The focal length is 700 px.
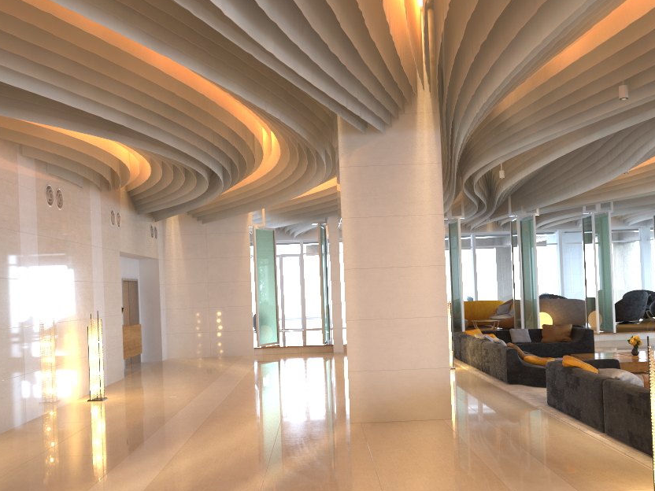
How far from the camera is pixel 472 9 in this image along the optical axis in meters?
5.54

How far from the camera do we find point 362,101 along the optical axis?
7.44 metres

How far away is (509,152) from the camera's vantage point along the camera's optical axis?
10565 mm

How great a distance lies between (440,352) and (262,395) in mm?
3652

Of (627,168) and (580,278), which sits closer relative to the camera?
(627,168)

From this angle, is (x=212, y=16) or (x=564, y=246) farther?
(x=564, y=246)

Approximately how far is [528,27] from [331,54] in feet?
5.77

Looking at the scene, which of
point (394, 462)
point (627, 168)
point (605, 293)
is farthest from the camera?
point (605, 293)

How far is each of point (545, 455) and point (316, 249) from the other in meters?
19.6

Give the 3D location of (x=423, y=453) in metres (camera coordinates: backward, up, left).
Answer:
(-6.71, -2.03, -0.94)

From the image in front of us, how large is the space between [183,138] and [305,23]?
10.9 feet

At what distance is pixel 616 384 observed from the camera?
22.7ft

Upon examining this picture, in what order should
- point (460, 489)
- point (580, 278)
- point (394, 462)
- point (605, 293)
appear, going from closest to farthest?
point (460, 489), point (394, 462), point (605, 293), point (580, 278)

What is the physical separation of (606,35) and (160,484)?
5.87 meters

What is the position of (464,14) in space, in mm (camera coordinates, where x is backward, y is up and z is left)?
(-5878, 1901, -1132)

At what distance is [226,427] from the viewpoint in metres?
8.42

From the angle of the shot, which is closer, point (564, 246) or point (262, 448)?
point (262, 448)

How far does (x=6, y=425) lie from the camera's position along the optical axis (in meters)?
8.76

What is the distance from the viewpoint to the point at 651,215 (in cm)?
2249

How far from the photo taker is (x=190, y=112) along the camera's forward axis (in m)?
8.33

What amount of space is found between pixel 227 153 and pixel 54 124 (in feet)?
10.3

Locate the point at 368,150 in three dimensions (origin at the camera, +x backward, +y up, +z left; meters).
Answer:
(-8.60, 1.15, -0.50)

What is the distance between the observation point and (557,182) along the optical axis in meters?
15.4
